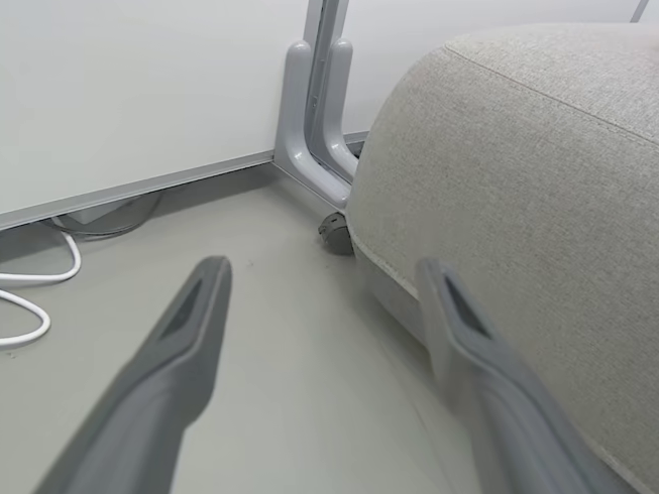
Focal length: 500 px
### the spot at (200, 26) or the spot at (67, 408) nearer to camera
Tell me briefly.
Going with the spot at (67, 408).

### How much more depth does the spot at (420, 9) have than the spot at (620, 196)? Tell me briefly.
Around 45.1 centimetres, I think.

### Work out which of the spot at (322, 5) and the spot at (556, 248) is closer to the camera. Tell me briefly.
The spot at (556, 248) is closer.

